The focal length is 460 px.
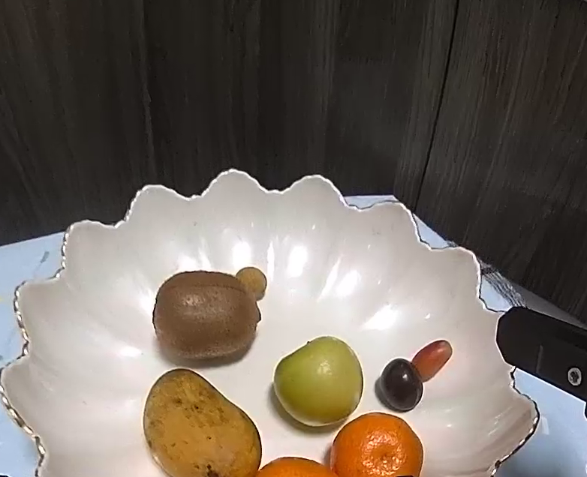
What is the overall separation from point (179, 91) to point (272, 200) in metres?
0.322

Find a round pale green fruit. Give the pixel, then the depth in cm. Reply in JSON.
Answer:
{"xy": [317, 380], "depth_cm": 22.4}

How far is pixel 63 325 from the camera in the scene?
235 millimetres

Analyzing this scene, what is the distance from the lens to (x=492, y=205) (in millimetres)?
444

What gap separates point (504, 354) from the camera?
0.137 meters

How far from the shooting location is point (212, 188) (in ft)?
1.083

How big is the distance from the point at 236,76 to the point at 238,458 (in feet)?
1.478

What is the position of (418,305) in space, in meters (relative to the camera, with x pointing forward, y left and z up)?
(0.304, -0.086, -0.042)

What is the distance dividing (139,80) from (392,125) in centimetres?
33.9

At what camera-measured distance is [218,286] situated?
25.7cm

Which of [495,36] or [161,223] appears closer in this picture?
[161,223]

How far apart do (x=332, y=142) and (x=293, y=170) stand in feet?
0.220

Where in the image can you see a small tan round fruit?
(252,279)

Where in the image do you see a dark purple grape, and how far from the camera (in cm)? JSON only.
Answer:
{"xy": [400, 384], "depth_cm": 25.0}

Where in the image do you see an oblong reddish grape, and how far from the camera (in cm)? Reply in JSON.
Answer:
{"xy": [432, 360], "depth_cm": 26.7}

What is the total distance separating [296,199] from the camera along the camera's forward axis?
1.116 feet

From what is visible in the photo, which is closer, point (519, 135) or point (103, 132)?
point (519, 135)

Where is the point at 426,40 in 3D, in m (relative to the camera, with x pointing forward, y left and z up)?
(0.400, -0.131, 0.193)

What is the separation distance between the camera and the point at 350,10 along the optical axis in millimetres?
422

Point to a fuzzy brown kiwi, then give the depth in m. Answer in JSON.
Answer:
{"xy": [205, 316], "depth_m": 0.247}

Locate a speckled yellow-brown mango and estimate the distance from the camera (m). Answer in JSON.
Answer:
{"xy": [201, 431], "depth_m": 0.194}

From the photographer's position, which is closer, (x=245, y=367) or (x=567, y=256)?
(x=245, y=367)

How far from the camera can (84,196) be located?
0.568 meters
